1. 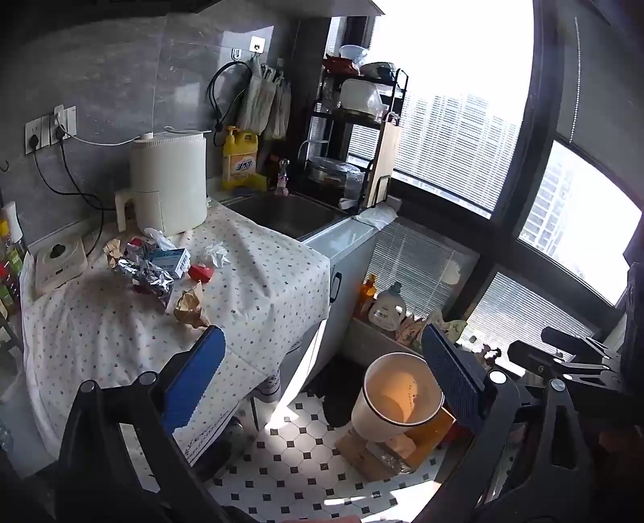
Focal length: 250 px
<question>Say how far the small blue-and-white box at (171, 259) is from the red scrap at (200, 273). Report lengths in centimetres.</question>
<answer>They're about 6.6 cm apart.</answer>
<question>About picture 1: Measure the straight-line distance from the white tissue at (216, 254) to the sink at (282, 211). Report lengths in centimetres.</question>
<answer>Straight line: 47.4 cm.</answer>
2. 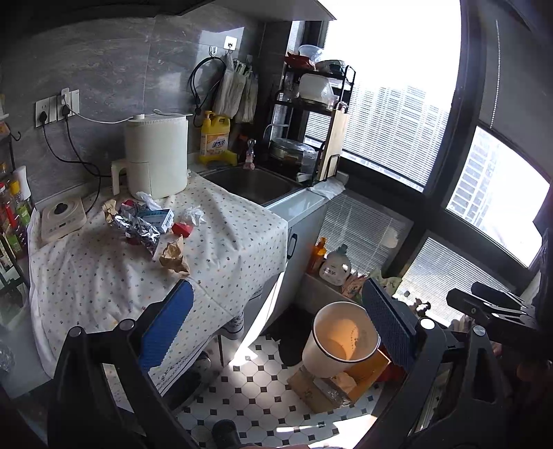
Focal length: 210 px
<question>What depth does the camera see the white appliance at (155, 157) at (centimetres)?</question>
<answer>I'd say 52.0 cm.</answer>
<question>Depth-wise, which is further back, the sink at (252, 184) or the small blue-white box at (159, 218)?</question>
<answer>The farther one is the sink.</answer>
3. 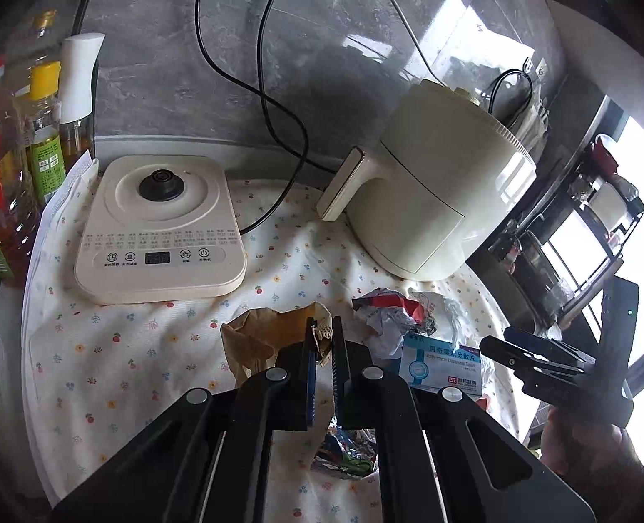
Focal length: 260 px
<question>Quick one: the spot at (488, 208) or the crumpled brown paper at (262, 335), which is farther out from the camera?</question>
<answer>The spot at (488, 208) is more distant.</answer>
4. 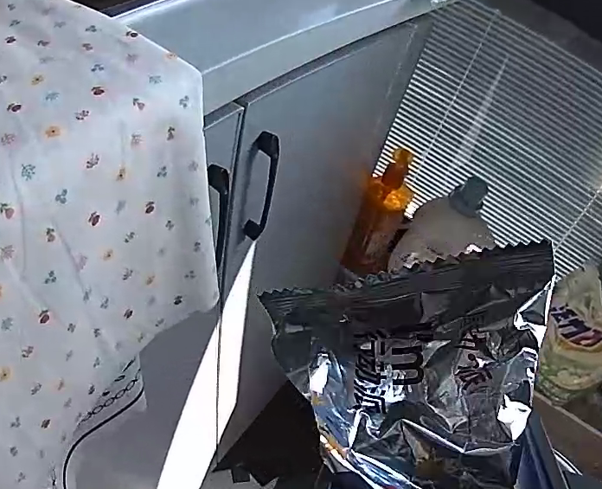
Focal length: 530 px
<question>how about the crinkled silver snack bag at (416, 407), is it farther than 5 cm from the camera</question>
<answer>yes</answer>
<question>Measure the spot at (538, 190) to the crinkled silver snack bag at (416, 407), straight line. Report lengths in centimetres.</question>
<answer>Best guess: 76.7 cm.</answer>
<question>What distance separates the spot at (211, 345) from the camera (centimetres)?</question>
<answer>59.7 cm or so.</answer>
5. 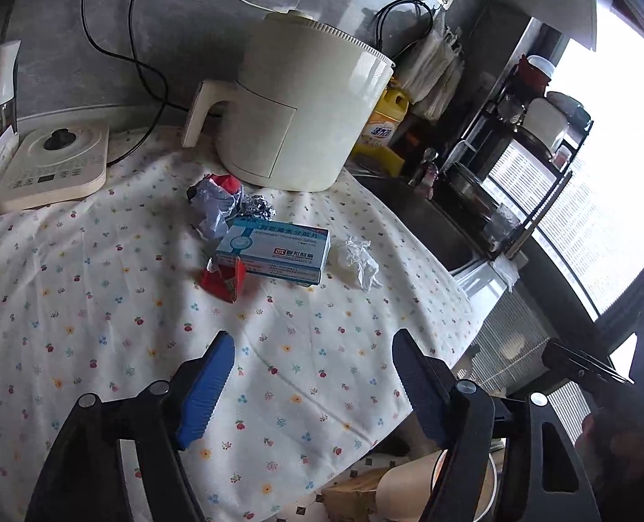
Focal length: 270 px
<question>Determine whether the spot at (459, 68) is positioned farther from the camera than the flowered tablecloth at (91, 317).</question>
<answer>yes</answer>
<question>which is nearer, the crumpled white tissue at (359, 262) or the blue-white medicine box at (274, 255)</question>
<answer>Pretty sure it's the blue-white medicine box.</answer>
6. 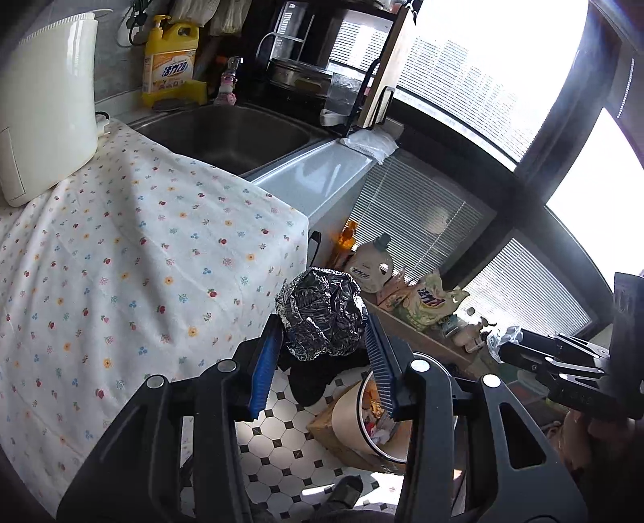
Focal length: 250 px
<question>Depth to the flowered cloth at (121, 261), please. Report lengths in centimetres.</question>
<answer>17.2 cm.</answer>
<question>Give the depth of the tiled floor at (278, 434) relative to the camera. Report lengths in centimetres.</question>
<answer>The camera is 81.6 cm from the tiled floor at (278, 434).</answer>
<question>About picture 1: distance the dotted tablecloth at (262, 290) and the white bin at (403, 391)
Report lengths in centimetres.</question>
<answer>About 61.1 cm, straight-line.</answer>
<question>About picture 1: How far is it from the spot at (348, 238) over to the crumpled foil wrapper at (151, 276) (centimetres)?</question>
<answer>51.5 cm</answer>
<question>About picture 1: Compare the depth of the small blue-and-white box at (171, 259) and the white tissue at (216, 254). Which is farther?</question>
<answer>The white tissue is farther.</answer>
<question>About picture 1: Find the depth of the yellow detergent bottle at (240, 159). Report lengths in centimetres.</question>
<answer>Depth: 82.9 cm.</answer>
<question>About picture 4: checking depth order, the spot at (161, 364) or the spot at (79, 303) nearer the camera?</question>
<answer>Pretty sure it's the spot at (79, 303).</answer>
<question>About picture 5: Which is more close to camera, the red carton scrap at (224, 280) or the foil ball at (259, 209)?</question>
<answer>The red carton scrap is closest.</answer>
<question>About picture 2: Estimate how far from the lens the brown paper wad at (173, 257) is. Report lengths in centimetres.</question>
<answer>The brown paper wad at (173, 257) sits about 38.9 cm away.</answer>
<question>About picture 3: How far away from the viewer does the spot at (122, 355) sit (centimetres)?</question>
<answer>It's about 14.1 cm away.</answer>
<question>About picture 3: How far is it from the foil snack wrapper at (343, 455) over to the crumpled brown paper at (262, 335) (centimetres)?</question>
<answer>Roughly 11.3 cm in a straight line.</answer>
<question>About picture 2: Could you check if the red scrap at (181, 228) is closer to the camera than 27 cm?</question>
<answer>no</answer>
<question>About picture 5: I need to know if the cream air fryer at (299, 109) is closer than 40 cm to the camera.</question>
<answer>yes</answer>
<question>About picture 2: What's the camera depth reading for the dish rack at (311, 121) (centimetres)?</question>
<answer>103.9 cm or so.</answer>
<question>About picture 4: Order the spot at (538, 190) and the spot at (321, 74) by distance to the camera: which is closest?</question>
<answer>That would be the spot at (321, 74).</answer>
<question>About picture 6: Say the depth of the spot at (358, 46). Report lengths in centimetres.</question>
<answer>The depth is 54.9 cm.</answer>
